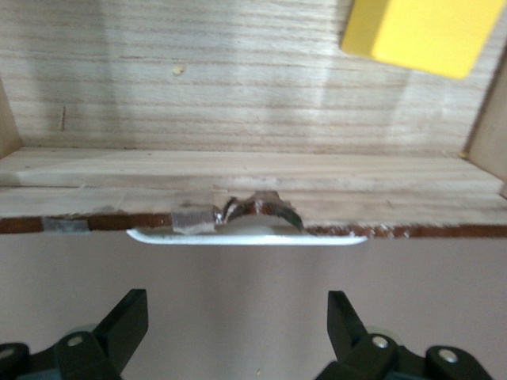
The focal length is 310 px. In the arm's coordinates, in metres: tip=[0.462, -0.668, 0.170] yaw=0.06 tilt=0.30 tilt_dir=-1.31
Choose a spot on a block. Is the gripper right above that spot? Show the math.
Block: pixel (419, 36)
Spot straight below the gripper: (236, 238)
Error right in the picture ≈ 0.088 m
Error up in the picture ≈ 0.133 m
Picture right, in the arm's axes = (cos(yaw), sin(yaw)) = (cos(0.06), sin(0.06)) = (0.998, 0.060)
Picture up, in the arm's axes = (-sin(yaw), cos(yaw)) = (-0.060, 0.998)
Move = error right × picture right + error up × picture up = 0.088 × (0.998, 0.060) + 0.133 × (-0.060, 0.998) = (0.080, 0.138) m
Goal = tip + move = (0.462, -0.668) + (0.080, 0.138) = (0.542, -0.530) m
Distance to move = √(0.080² + 0.138²) = 0.160 m
Lined up (within 0.02 m)? 0.160 ≥ 0.02, so no
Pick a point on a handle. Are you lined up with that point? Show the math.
Handle: pixel (246, 237)
Spot straight below the gripper: (236, 238)
Error right in the picture ≈ 0.008 m
Error up in the picture ≈ 0.028 m
Picture right, in the arm's axes = (cos(yaw), sin(yaw)) = (cos(0.06), sin(0.06)) = (0.998, 0.060)
Picture up, in the arm's axes = (-sin(yaw), cos(yaw)) = (-0.060, 0.998)
Move = error right × picture right + error up × picture up = 0.008 × (0.998, 0.060) + 0.028 × (-0.060, 0.998) = (0.006, 0.028) m
Goal = tip + move = (0.462, -0.668) + (0.006, 0.028) = (0.468, -0.640) m
Distance to move = √(0.006² + 0.028²) = 0.029 m
Lined up (within 0.02 m)? 0.029 ≥ 0.02, so no
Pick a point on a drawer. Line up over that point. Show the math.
Drawer: pixel (238, 170)
Spot straight below the gripper: (236, 238)
Error right in the picture ≈ 0.004 m
Error up in the picture ≈ 0.064 m
Picture right, in the arm's axes = (cos(yaw), sin(yaw)) = (cos(0.06), sin(0.06)) = (0.998, 0.060)
Picture up, in the arm's axes = (-sin(yaw), cos(yaw)) = (-0.060, 0.998)
Move = error right × picture right + error up × picture up = 0.004 × (0.998, 0.060) + 0.064 × (-0.060, 0.998) = (0.000, 0.064) m
Goal = tip + move = (0.462, -0.668) + (0.000, 0.064) = (0.462, -0.604) m
Distance to move = √(0.000² + 0.064²) = 0.064 m
Lined up already (within 0.02 m)? 0.064 ≥ 0.02, so no
